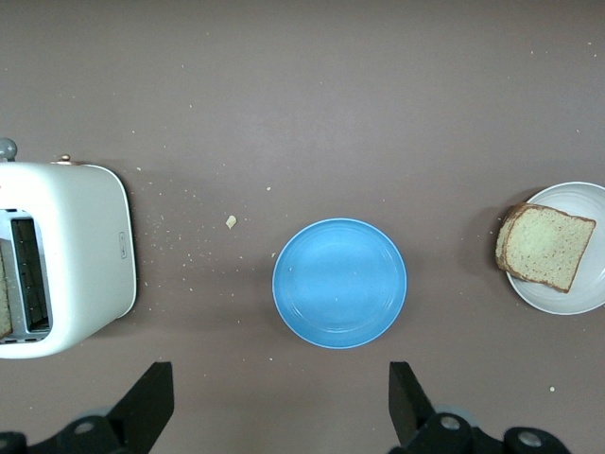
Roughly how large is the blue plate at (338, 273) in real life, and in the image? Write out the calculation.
Physical span: about 19.8 cm
Edge pixels: (272, 283), (406, 283)
Span in pixels = 406 - 272 = 134 px
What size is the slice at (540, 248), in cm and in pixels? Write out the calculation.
Physical span: about 10.7 cm
Edge pixels: (530, 281), (553, 208)
Span in pixels = sqrt((553 - 530)^2 + (281 - 208)^2) = 77 px
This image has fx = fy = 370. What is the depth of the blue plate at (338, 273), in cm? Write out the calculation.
Distance = focal length * physical span / span in pixels = 370 * 19.8 / 134 = 54.7 cm
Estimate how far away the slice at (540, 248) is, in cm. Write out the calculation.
Distance = focal length * physical span / span in pixels = 370 * 10.7 / 77 = 51.4 cm
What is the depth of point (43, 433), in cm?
59.5
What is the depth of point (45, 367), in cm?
58.2
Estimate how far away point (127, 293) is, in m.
0.525
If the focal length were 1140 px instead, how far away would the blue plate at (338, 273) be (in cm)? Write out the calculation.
Distance = focal length * physical span / span in pixels = 1140 * 19.8 / 134 = 168.4 cm
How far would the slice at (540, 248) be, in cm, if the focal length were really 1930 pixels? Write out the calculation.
Distance = focal length * physical span / span in pixels = 1930 * 10.7 / 77 = 268.2 cm
